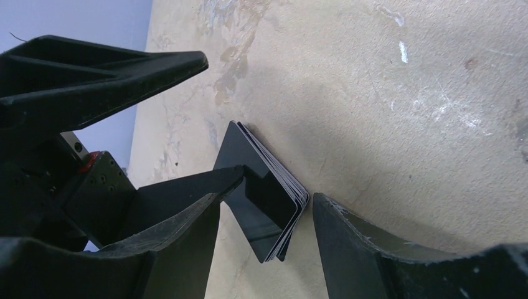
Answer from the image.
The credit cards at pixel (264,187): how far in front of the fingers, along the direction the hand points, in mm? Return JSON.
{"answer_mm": 19}
